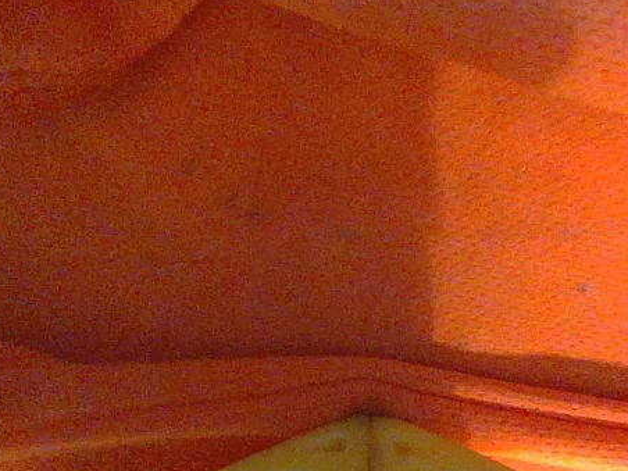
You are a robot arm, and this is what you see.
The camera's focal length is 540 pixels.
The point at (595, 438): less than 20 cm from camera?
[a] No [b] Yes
[b] Yes
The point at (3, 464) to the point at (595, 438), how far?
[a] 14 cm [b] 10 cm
[b] 10 cm
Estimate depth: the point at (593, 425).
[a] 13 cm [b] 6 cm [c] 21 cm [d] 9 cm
[d] 9 cm
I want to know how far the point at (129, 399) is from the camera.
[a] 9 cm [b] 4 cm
[a] 9 cm
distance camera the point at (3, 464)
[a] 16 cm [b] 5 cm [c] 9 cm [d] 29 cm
[c] 9 cm
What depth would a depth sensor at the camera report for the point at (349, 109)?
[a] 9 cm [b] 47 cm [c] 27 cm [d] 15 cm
[a] 9 cm
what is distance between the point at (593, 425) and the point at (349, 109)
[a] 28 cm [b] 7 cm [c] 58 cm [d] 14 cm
[b] 7 cm
